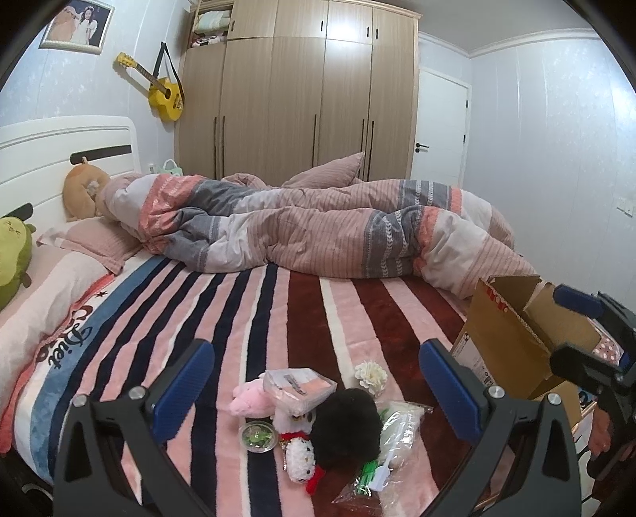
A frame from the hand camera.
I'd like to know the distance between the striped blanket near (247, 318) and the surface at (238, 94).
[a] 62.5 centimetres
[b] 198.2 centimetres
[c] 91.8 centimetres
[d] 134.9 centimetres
b
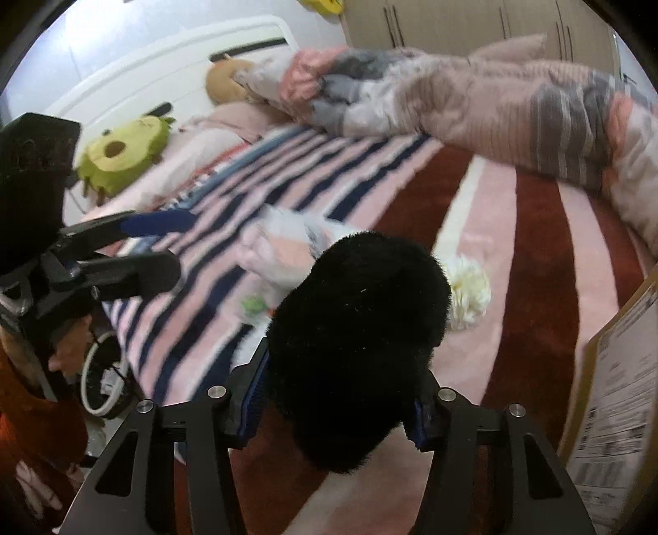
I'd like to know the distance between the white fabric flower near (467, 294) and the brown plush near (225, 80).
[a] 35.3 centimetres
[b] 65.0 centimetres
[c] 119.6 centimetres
c
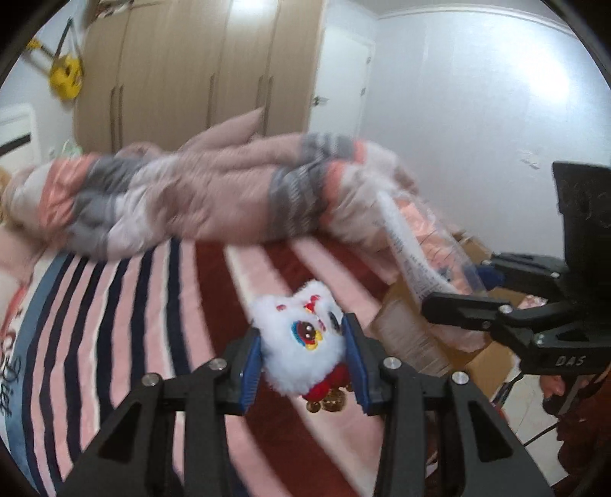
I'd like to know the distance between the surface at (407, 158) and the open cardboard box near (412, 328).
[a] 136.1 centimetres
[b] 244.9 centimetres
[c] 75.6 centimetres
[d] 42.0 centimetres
b
